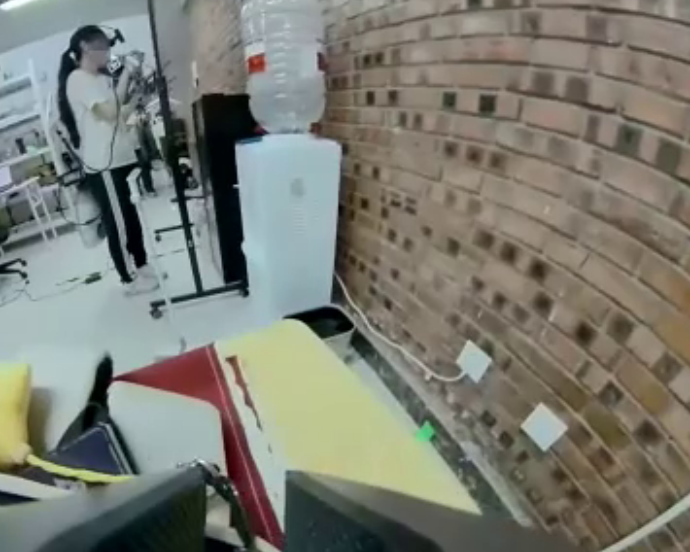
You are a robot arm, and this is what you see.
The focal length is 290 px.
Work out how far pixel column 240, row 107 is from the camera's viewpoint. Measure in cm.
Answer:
125.6 cm.
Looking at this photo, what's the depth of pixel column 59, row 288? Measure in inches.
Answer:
57.9 in.
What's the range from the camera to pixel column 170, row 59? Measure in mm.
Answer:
2703 mm.
